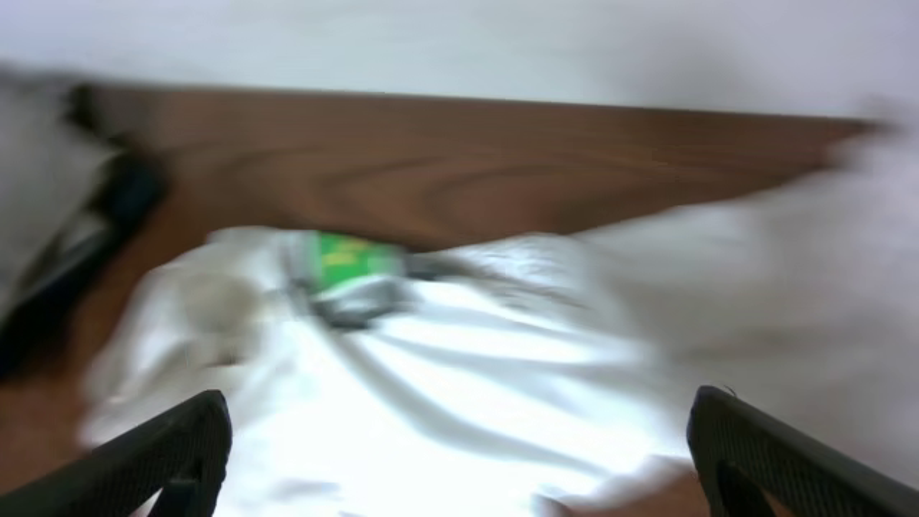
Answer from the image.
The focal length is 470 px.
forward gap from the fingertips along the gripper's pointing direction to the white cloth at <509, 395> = 15.6 cm.
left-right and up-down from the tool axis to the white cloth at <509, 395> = 3.2 cm to the right, then 12.8 cm down.
